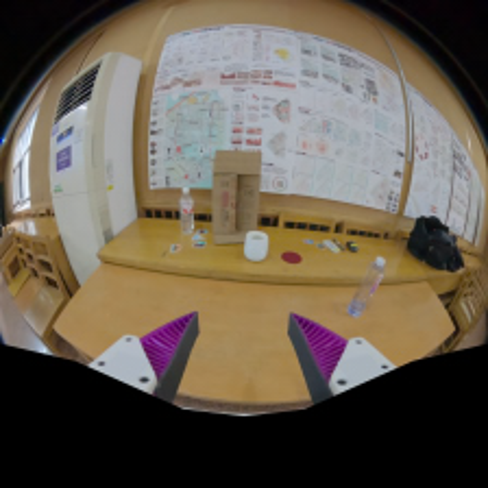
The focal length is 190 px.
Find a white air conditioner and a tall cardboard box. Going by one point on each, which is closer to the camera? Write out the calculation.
White air conditioner: pixel (92, 179), depth ≈ 60.9 cm
Tall cardboard box: pixel (236, 186), depth ≈ 82.1 cm
Depths: 60.9 < 82.1
Closer to the camera: white air conditioner
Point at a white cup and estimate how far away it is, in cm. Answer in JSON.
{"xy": [255, 242], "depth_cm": 70.4}
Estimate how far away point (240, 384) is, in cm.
36.2
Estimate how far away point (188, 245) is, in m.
0.83
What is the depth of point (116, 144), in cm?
70.8
